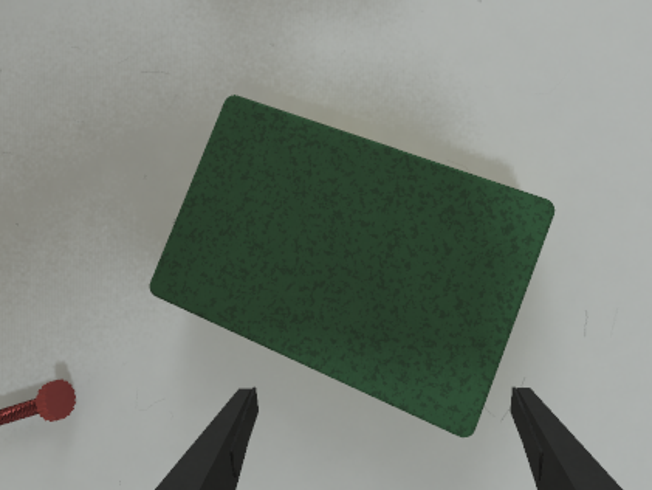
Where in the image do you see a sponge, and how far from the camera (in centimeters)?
(355, 259), 13.8 centimeters

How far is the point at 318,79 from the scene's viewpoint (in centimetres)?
17.5

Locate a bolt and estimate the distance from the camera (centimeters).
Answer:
(45, 403), 17.6 centimeters

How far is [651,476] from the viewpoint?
0.140m

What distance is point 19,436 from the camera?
0.637 feet

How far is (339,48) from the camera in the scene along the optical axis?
0.174 meters

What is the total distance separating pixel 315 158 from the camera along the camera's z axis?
14.3cm

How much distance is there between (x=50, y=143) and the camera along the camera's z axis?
0.201 meters

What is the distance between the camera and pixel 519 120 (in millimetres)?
156
